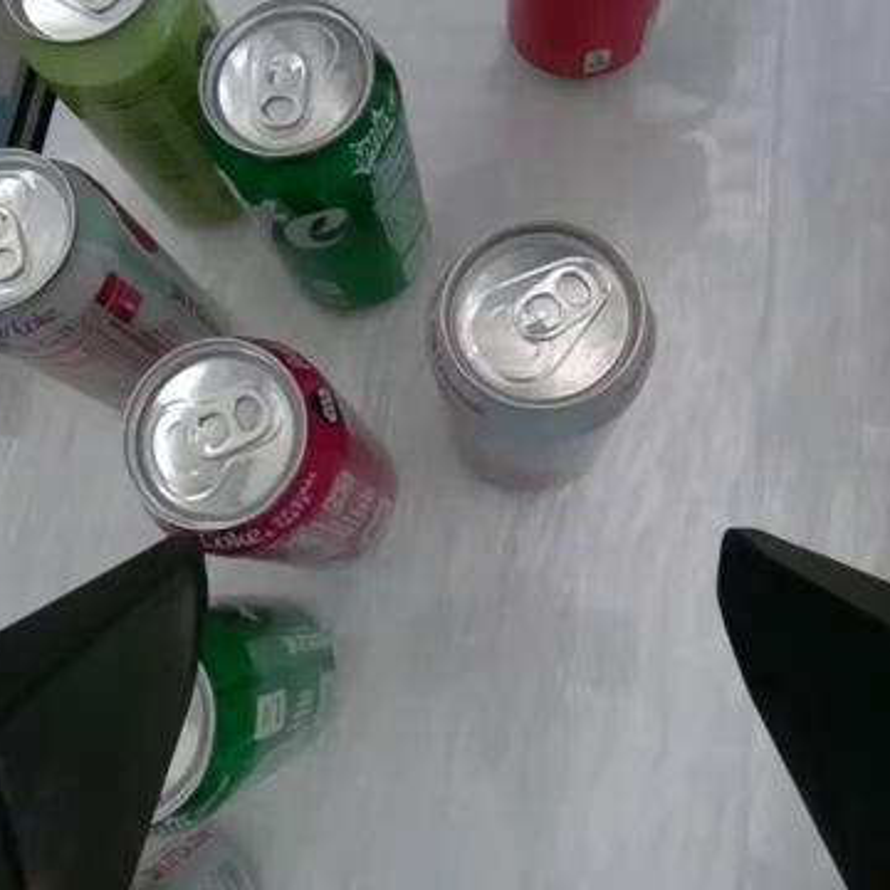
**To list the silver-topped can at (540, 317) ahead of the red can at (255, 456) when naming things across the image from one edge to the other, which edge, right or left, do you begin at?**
right

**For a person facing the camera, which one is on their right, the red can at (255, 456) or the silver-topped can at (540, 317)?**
the red can

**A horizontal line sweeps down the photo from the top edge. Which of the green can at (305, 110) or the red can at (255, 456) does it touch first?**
the green can

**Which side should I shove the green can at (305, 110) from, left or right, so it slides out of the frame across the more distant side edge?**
left

